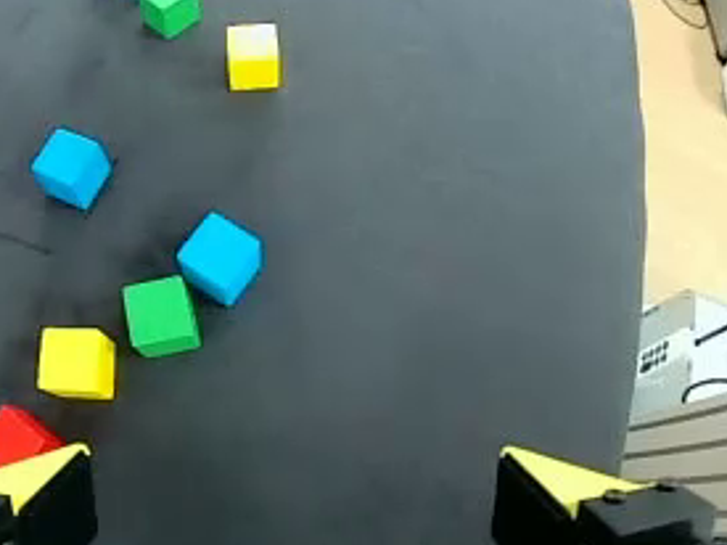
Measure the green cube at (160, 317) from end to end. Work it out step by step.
Physical span ≈ 3.4 cm
Edges: (153, 282), (167, 352)
Span in the image = √((167 - 153)² + (352 - 282)²) = 71 px
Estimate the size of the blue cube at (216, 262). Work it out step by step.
Physical span ≈ 3.5 cm
Edges: (199, 286), (242, 229)
Span in the image = √((242 - 199)² + (286 - 229)²) = 71 px
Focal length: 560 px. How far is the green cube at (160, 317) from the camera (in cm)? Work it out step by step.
Distance = focal length × physical span / span in the image = 560 × 3.4 / 71 = 26.8 cm
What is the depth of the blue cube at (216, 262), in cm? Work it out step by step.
Distance = focal length × physical span / span in the image = 560 × 3.5 / 71 = 27.6 cm
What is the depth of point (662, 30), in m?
1.455
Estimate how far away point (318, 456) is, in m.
0.260
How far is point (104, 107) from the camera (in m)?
0.335
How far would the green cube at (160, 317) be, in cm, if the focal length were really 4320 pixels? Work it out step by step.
Distance = focal length × physical span / span in the image = 4320 × 3.4 / 71 = 206.9 cm
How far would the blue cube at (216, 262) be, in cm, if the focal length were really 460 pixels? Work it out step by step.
Distance = focal length × physical span / span in the image = 460 × 3.5 / 71 = 22.7 cm
